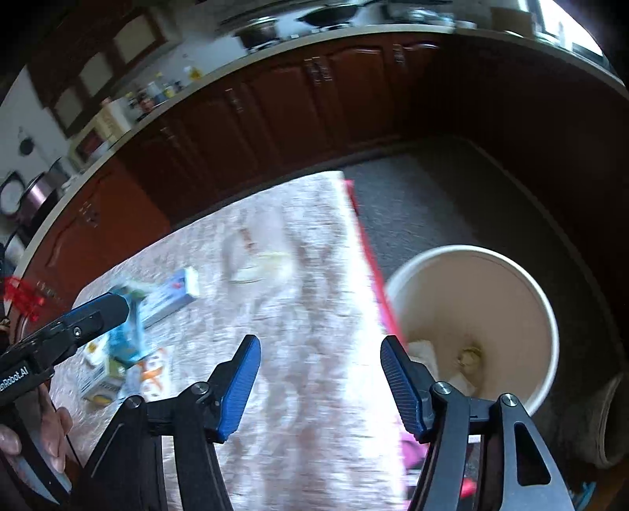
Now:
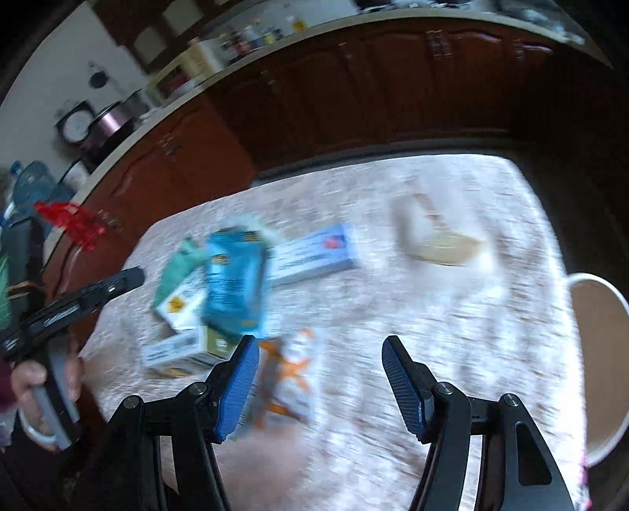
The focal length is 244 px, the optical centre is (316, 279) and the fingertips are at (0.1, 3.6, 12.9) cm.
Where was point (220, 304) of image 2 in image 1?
[115, 340]
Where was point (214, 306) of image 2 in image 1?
[112, 343]
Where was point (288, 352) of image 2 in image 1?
[149, 365]
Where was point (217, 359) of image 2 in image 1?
[119, 381]
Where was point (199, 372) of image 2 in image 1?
[114, 396]
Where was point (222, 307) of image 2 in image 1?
[116, 342]
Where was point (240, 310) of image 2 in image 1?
[124, 342]
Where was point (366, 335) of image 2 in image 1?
[197, 346]
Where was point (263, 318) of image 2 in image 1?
[142, 347]
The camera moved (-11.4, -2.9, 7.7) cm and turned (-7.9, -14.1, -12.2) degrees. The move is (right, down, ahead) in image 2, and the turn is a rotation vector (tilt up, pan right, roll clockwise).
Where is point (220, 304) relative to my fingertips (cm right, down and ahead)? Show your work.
In image 1: (115, 340)
Lens distortion: too large to triangulate
Depth ≈ 20.6 cm
Right of the camera ≈ -8.6 cm
Down from the camera ≈ 2.2 cm
Offset = (right, down, depth) - fingertips = (-8.6, 2.2, 20.6) - (0.1, 3.6, 12.9) = (-8.7, -1.4, 7.7) cm
Is that point where the fingertips would close? no
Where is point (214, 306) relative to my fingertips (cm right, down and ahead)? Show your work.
In image 1: (112, 343)
Lens distortion: too large to triangulate
Depth ≈ 20.9 cm
Right of the camera ≈ -9.4 cm
Down from the camera ≈ 2.4 cm
Offset = (right, down, depth) - fingertips = (-9.4, 2.4, 20.9) - (0.1, 3.6, 12.9) = (-9.5, -1.2, 8.0) cm
Is that point where the fingertips would close? no
